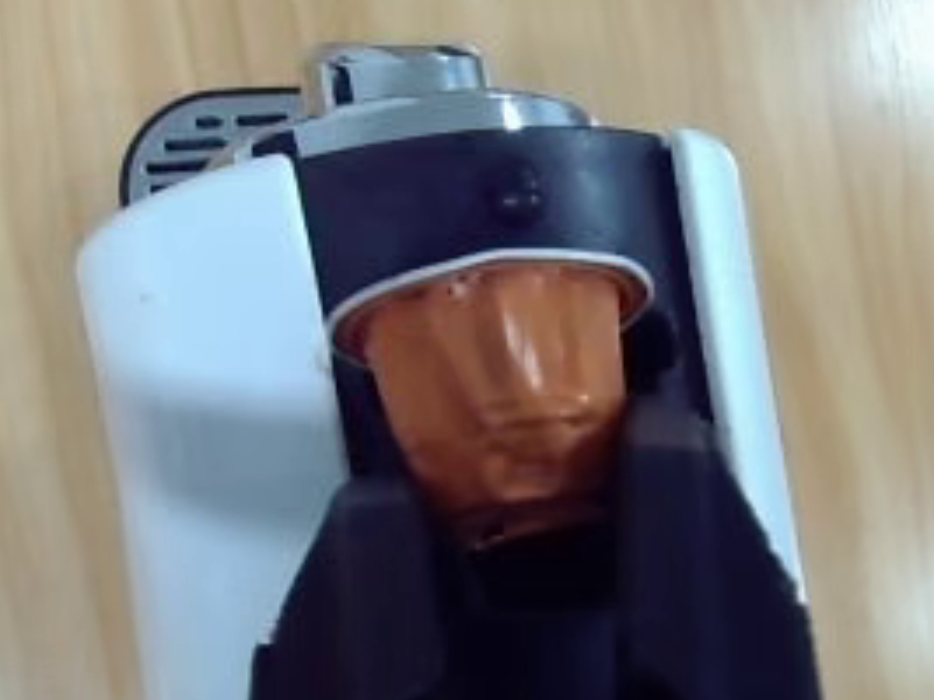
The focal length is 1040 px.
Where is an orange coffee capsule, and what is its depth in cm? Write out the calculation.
Location: (498, 407)
Edges: (477, 268), (567, 526)
Apparent size = sqrt((567 - 477)^2 + (526 - 268)^2) = 273 px
True size: about 3.0 cm
Distance = focal length * true size / apparent size = 1040 * 3.0 / 273 = 11.4 cm
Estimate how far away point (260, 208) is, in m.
0.124
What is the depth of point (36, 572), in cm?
30.5
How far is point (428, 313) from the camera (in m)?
0.114
